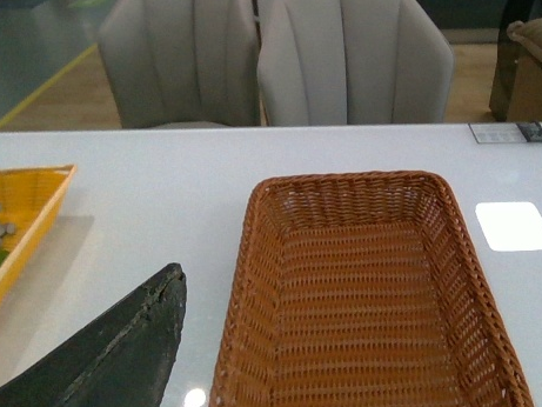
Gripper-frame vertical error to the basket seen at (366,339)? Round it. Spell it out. Down by thirty centimetres
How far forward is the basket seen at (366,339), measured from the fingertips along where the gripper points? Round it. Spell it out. Twenty-four centimetres
